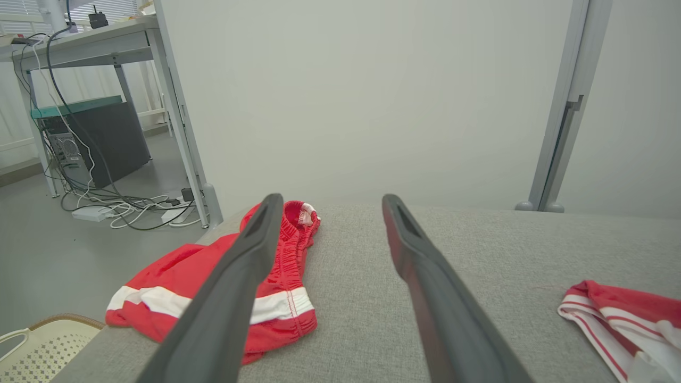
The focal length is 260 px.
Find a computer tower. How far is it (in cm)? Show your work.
Position in the image: (107, 131)
Edge pixels: (77, 103), (118, 178)
Span in the image = √((118 - 77)² + (178 - 103)²) = 85 px
True span ≈ 48.6 cm
Distance from the camera = focal length · true span / span in the image = 260 · 48.6 / 85 = 148.7 cm
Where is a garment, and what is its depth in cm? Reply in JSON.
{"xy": [150, 302], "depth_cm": 24.9}
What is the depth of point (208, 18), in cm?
65.8
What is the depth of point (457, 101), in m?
0.603
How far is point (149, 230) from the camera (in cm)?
112.9
